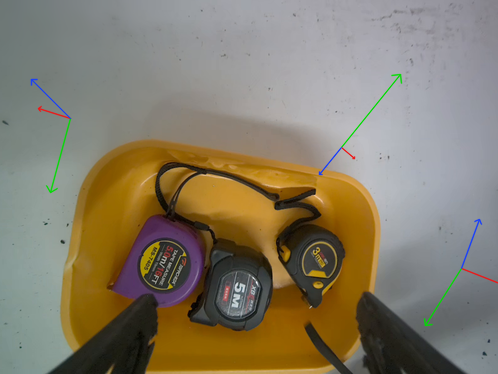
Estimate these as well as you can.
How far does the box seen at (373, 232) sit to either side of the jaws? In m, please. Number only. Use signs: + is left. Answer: -0.105
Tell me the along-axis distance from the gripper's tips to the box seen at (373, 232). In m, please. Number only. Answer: 0.089
